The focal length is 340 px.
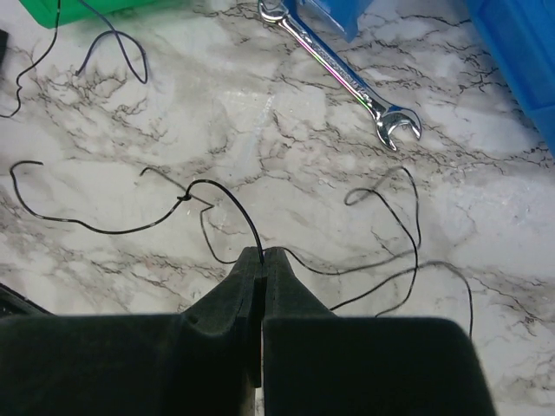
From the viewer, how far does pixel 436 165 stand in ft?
0.77

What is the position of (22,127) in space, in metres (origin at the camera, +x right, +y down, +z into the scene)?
(-0.230, -0.073, 0.301)

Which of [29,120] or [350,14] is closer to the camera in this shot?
[350,14]

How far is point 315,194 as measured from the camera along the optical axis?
0.25 meters

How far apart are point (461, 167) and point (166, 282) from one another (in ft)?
0.80

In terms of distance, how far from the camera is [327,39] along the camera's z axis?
0.24 m

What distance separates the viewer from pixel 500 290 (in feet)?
0.76

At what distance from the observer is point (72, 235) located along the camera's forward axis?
30.1 cm

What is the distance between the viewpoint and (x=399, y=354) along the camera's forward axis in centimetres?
3.2

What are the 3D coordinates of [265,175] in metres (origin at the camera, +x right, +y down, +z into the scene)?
(-0.011, -0.026, 0.259)

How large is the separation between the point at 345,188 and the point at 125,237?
189 mm

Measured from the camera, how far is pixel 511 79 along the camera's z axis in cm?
19.7

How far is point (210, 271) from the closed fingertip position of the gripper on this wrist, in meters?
0.14

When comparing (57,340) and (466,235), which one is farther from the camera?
(466,235)

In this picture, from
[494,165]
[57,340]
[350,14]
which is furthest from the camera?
[494,165]

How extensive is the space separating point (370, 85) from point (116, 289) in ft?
0.87

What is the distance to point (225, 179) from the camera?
26.6cm

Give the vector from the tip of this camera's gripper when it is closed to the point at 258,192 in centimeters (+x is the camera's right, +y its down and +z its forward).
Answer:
(-1.0, -3.3, 11.3)

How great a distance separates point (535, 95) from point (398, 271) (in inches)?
5.32

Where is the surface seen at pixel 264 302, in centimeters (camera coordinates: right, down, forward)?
(-0.4, 2.3, 8.5)

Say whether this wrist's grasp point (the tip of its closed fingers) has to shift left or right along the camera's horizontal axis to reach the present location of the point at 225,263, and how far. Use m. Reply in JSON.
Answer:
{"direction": "left", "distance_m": 0.038}

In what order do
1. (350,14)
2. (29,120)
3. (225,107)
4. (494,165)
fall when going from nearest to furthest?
(350,14), (494,165), (225,107), (29,120)

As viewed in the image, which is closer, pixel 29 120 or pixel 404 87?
pixel 404 87

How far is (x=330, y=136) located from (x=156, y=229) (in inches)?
6.30

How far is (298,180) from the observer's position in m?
0.25

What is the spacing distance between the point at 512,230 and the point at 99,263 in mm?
325

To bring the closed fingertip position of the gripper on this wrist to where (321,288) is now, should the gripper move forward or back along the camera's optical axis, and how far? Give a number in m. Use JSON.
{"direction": "forward", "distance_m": 0.110}
